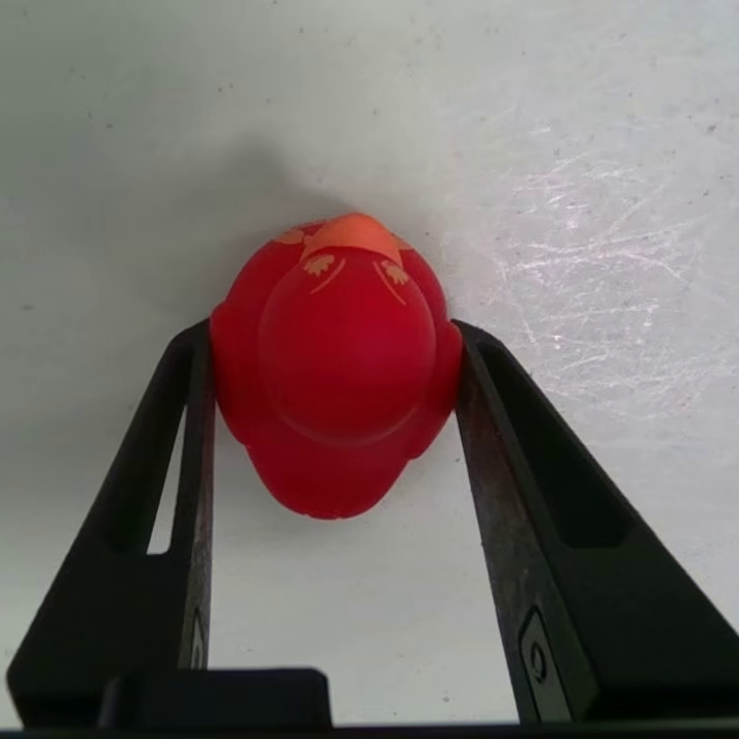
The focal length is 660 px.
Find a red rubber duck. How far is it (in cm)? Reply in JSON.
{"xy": [337, 385], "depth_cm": 8.8}
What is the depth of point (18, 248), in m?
0.12
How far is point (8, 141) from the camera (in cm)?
11.6
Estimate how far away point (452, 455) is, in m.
0.14
